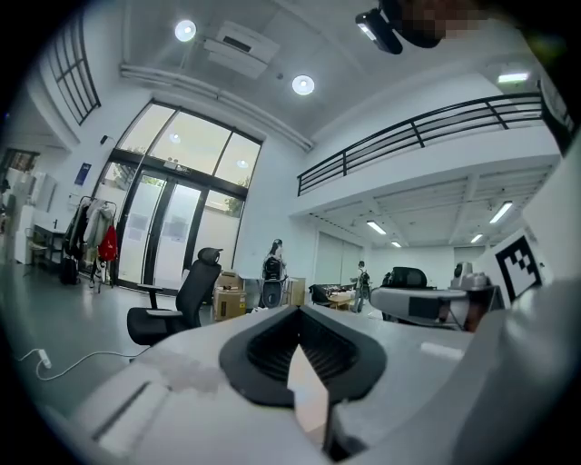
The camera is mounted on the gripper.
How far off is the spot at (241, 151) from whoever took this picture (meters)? 3.134m
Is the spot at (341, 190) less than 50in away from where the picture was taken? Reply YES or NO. NO
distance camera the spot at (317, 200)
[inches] 111.1in
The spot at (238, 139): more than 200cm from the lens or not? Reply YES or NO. YES
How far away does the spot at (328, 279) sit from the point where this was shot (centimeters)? 429.0cm
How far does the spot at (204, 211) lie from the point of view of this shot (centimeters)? 261.1cm
